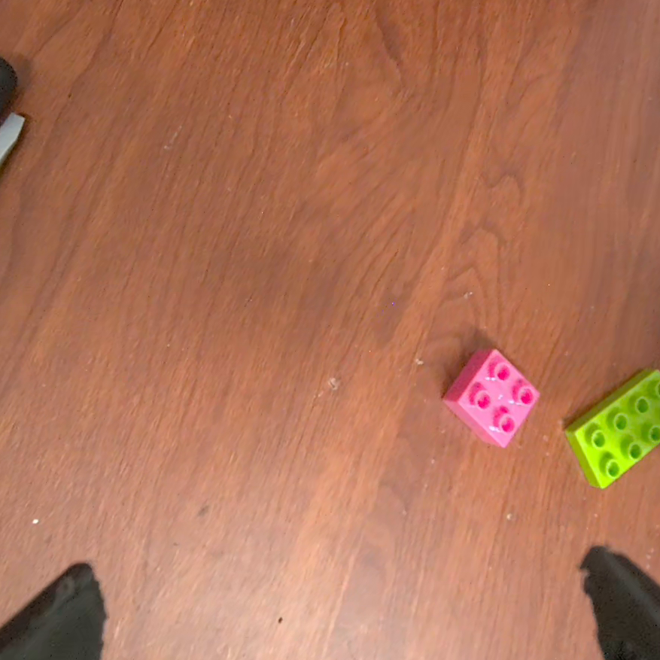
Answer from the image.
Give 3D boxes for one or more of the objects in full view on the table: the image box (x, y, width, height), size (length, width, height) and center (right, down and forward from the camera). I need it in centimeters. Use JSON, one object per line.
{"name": "pink toy brick", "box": [444, 349, 94, 98], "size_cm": [3.6, 3.5, 2.1], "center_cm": [7.9, 3.0, 25.5]}

